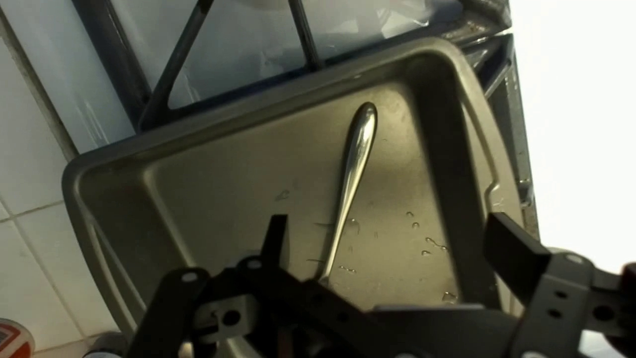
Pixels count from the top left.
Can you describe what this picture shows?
A shiny metal utensil lies in a metal pan dotted with a few drops of water, with black gripper parts in the foreground and white tiles to the left.
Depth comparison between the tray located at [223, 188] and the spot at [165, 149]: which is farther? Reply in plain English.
The tray located at [223, 188] lies farther out.
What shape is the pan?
The pan is rectangular with rounded corners.
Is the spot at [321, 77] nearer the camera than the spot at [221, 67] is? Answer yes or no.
Yes.
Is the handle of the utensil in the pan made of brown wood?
No, it's shiny silver metal.
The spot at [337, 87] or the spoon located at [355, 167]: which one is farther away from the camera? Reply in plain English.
The spoon located at [355, 167] is the more distant one.
